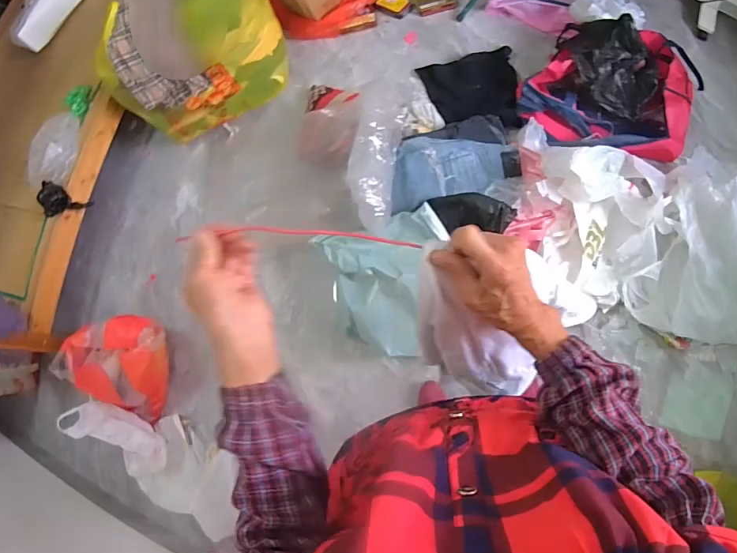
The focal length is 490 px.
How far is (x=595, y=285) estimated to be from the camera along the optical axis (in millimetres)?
1112

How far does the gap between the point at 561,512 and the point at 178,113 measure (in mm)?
1433

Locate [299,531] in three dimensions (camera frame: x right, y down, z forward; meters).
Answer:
(-0.057, 0.202, 0.351)

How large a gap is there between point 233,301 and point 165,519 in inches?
53.26

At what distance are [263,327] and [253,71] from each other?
1204 mm

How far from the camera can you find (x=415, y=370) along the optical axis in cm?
128.5

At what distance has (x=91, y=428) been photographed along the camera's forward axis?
3.861 feet

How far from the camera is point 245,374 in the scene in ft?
1.21

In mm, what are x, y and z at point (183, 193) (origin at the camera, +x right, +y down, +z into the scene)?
(-604, -281, 1513)

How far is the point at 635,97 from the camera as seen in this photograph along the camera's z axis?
3.800 ft

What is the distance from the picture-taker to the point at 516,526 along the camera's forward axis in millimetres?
277

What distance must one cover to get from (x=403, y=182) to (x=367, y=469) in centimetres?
87.1

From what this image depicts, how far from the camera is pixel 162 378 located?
134.3 centimetres

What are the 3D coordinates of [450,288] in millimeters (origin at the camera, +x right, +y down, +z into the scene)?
(71, 10, 425)

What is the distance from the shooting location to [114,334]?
1258 millimetres

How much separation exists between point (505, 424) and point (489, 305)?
111 millimetres

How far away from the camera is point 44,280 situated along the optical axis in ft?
4.24
